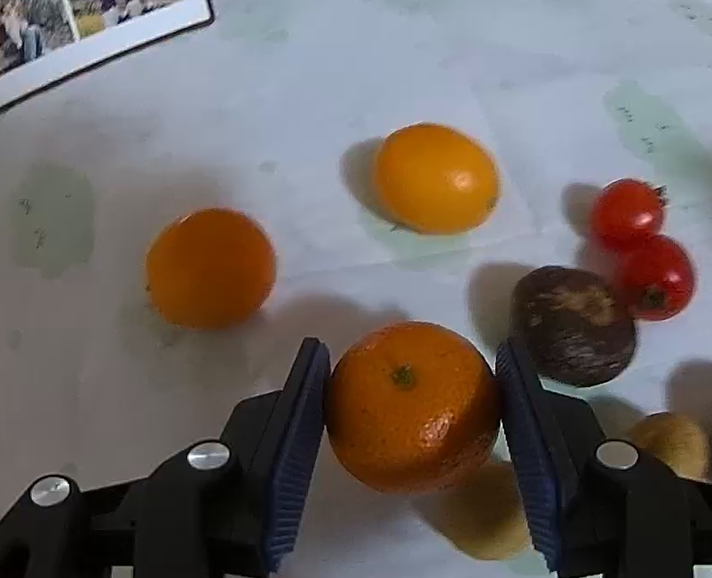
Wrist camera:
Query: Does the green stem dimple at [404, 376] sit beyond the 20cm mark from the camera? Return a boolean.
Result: False
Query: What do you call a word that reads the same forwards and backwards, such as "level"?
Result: It is called a palindrome.
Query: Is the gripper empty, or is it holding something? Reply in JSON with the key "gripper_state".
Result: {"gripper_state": "holding something"}
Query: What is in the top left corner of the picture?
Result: Part of a white-bordered picture
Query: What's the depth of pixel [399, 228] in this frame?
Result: 19.6cm.
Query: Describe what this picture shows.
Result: A black two-fingered gripper is around an orange citrus fruit above a pale, green-patterned surface, with other round fruits and vegetables scattered nearby.
